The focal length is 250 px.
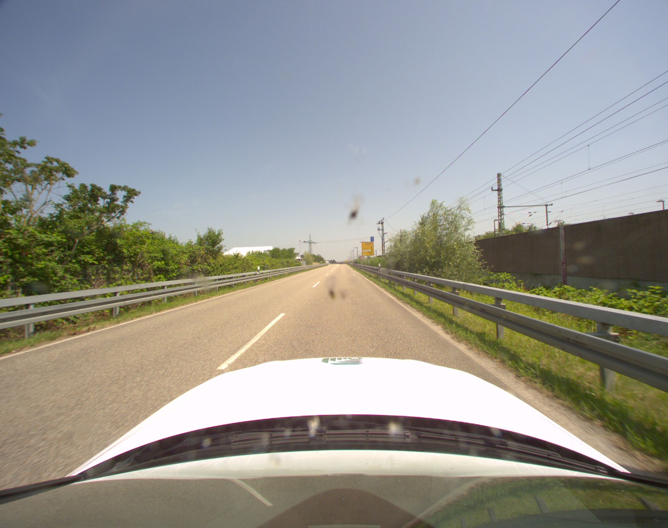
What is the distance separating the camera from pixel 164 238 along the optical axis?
14348 mm

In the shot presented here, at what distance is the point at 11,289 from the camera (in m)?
6.08

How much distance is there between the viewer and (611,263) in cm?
929

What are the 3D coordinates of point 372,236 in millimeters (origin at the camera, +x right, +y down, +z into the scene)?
(5927, -4615, 43993)

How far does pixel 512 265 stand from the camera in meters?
14.7

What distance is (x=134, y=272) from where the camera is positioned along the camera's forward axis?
390 inches

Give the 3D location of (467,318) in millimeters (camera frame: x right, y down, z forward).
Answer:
(3347, 1431, 6497)

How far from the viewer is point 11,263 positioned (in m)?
6.04

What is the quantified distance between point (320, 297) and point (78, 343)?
7.11 meters

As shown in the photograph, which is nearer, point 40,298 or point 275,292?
point 40,298

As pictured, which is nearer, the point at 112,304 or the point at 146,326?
the point at 146,326

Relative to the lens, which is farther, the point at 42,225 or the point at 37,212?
the point at 42,225

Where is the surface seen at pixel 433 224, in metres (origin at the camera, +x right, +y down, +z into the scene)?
(5.89, -2.36, 15.53)

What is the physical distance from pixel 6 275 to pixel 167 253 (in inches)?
226

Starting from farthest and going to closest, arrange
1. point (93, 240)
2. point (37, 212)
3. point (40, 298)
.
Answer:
1. point (93, 240)
2. point (37, 212)
3. point (40, 298)

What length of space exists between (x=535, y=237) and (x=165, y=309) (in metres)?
16.8

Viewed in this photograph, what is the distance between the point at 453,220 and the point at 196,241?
52.4 ft

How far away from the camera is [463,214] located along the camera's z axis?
15057 mm

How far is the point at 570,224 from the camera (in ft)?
35.5

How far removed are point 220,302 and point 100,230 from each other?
177 inches

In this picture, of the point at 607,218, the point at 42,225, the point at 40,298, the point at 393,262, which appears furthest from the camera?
the point at 393,262

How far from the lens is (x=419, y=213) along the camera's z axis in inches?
633

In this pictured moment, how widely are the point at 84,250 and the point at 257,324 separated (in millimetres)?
6586
